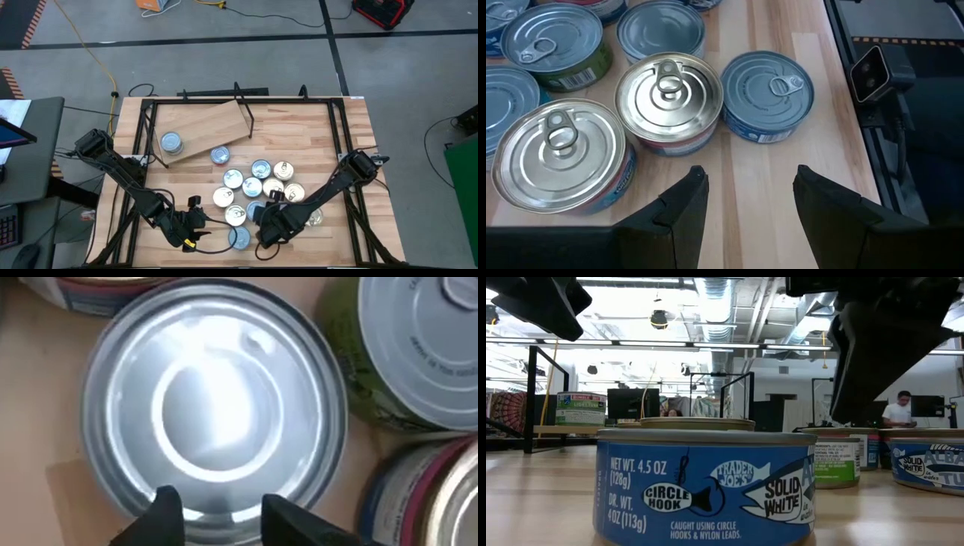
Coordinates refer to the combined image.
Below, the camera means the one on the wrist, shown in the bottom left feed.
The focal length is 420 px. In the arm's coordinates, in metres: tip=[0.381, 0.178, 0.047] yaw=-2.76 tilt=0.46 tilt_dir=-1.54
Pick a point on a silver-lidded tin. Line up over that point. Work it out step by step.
Silver-lidded tin: at (214, 410)
Going straight down, the gripper lands at: (214, 505)
Gap right in the image ≈ 0.001 m
Gap up in the image ≈ 0.029 m
Image right, in the arm's axes = (cos(yaw), sin(yaw)) = (cos(-2.76), sin(-2.76)) = (-0.928, -0.372)
Image up, in the arm's axes = (-sin(yaw), cos(yaw)) = (0.372, -0.928)
Move = gap right × image right + gap up × image up = 0.001 × (-0.928, -0.372) + 0.029 × (0.372, -0.928) = (0.010, -0.027) m
Goal = tip + move = (0.381, 0.178) + (0.010, -0.027) = (0.391, 0.151) m
Length of the move = √(0.010² + (-0.027)²) = 0.029 m
Lined up before moving (within 0.02 m)? 0.029 ≥ 0.02, so no
